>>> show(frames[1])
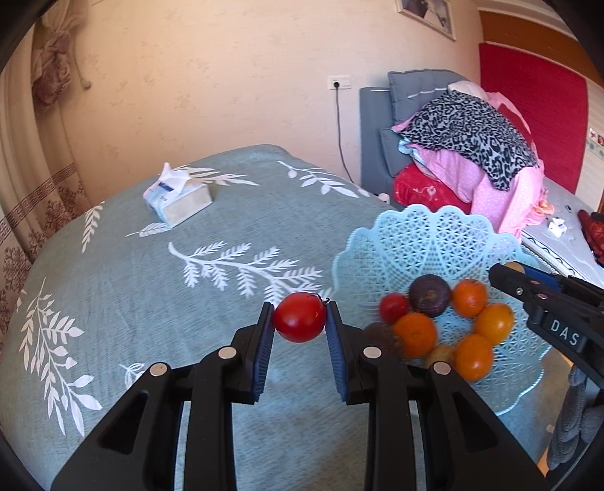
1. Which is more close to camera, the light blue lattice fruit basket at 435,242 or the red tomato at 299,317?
red tomato
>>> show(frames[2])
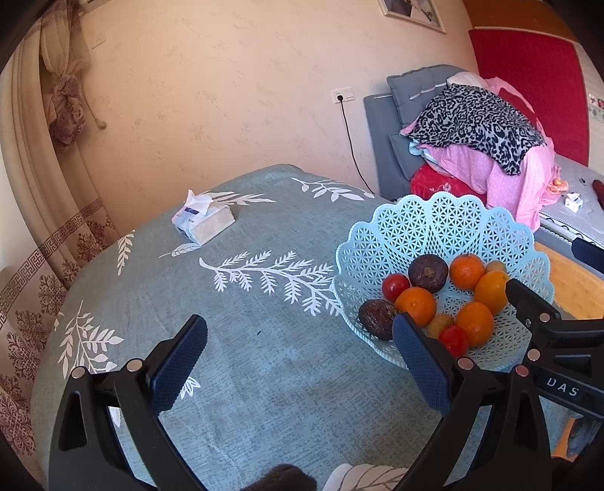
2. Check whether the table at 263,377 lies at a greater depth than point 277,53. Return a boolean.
False
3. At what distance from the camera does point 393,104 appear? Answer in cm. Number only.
128.5
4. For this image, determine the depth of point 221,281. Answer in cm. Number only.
31.9
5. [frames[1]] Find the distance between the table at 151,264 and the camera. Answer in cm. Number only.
28.8
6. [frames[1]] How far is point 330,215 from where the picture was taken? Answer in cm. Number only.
32.8
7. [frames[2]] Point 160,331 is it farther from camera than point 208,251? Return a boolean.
False
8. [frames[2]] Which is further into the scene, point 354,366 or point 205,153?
point 205,153
